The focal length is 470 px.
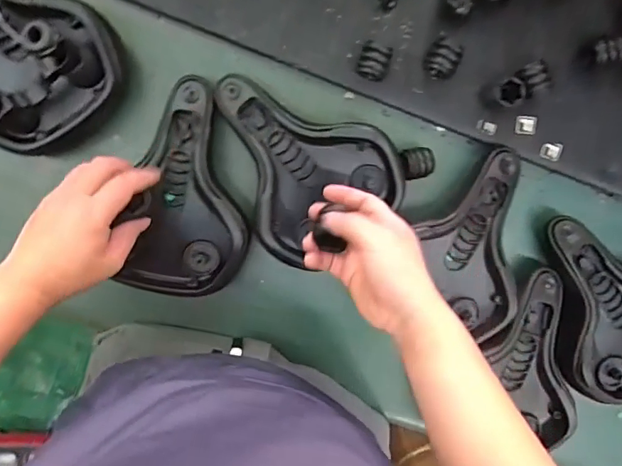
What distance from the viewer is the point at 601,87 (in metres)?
0.585

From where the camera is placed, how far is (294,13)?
558mm

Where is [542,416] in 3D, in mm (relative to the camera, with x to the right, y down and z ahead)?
(298, 237, 610)

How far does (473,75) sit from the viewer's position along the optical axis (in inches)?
22.84

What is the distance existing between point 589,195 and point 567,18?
0.233 metres

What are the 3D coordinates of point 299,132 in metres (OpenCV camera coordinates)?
(-0.013, -0.115, 0.542)

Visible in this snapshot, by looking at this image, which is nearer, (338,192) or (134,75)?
(338,192)

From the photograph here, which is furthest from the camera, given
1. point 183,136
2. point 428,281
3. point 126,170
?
point 183,136

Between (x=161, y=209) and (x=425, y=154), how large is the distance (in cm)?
32.2

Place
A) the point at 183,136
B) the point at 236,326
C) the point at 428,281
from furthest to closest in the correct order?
the point at 236,326 → the point at 183,136 → the point at 428,281

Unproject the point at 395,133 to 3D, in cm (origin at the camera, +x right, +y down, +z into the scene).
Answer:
(10.7, -12.6, 60.0)

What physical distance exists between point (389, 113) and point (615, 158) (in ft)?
0.959

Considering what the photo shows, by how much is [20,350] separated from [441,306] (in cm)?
138.0

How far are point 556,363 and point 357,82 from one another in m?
0.433

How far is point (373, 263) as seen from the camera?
0.413m

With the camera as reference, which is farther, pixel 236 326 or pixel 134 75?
pixel 236 326

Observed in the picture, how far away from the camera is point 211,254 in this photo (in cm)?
56.0

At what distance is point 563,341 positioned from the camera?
0.595 metres

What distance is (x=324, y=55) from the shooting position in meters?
0.572

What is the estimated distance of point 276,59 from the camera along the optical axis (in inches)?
22.66

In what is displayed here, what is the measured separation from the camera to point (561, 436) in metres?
0.608

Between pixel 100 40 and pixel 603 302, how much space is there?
0.661 m
